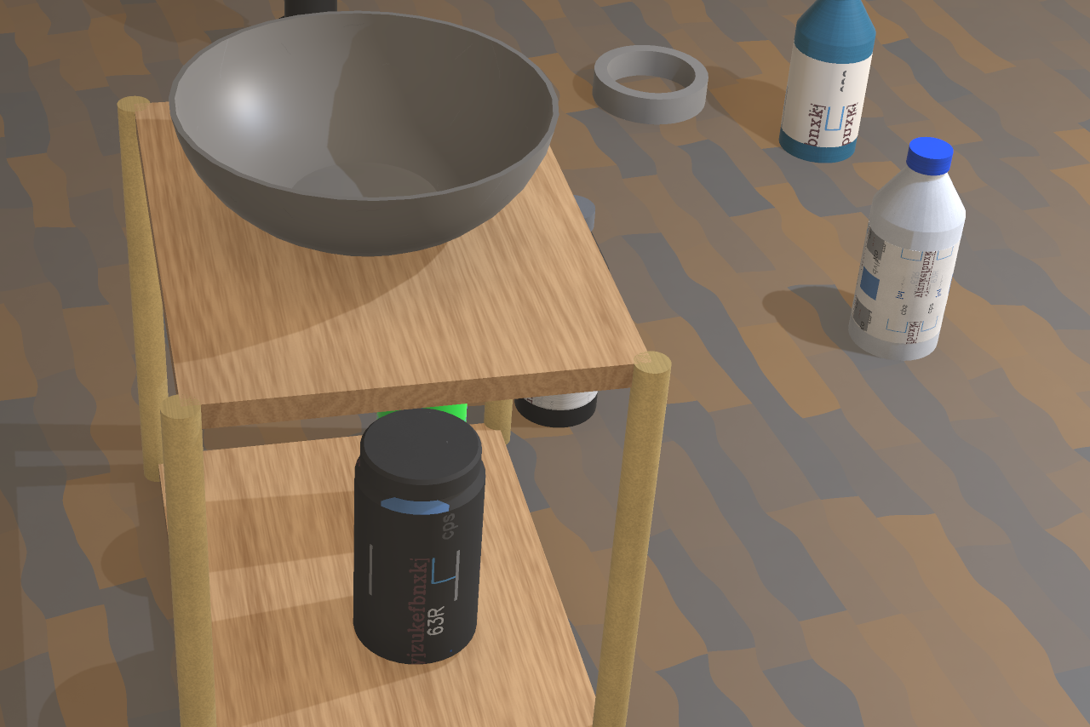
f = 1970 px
Where along the depth axis is the bottle near (x=909, y=257), counting from the camera?
[1] 135.9 centimeters
[2] 260.4 centimeters
[3] 499.1 centimeters
1

the depth at the point at (x=257, y=479)?
[1] 123.7 centimeters
[2] 34.4 centimeters
[3] 65.3 centimeters
1

The bowl near (x=363, y=128) — depth?
[1] 107.0 centimeters
[2] 50.6 centimeters
1

When you look at this picture and think about how far things are from the camera, which would you say is nearer, the point at (x=241, y=592) or the point at (x=306, y=298)?
[1] the point at (x=241, y=592)
[2] the point at (x=306, y=298)
2

Depth check: which is nearer the camera, the jar near (x=417, y=535) or the point at (x=784, y=216)?
[1] the point at (x=784, y=216)
[2] the jar near (x=417, y=535)
2

What distance separates the point at (x=45, y=423) from the camera?
[1] 220.6 centimeters
[2] 129.1 centimeters
2

